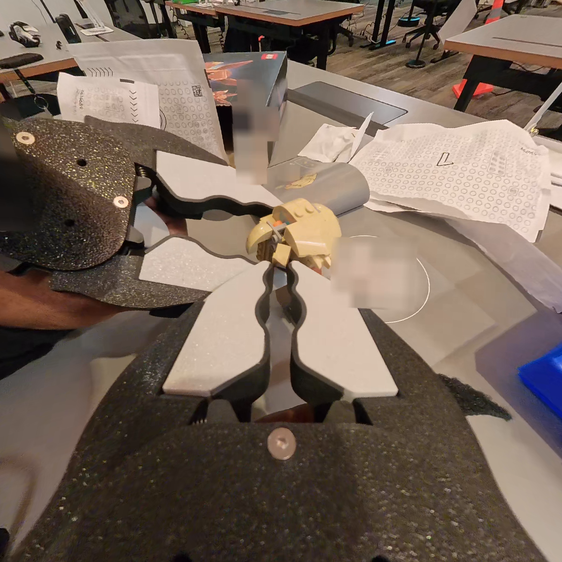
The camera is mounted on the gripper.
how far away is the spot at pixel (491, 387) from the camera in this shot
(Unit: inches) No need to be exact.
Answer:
7 inches.
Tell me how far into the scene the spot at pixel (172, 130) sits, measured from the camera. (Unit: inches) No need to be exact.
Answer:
13 inches.
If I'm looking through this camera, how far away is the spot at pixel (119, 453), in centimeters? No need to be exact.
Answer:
5 centimeters.
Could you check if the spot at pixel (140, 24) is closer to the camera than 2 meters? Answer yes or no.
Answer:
No.
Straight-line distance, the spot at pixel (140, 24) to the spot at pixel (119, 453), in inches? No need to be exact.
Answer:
182 inches.
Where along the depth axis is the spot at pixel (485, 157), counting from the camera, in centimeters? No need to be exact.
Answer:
27 centimeters.
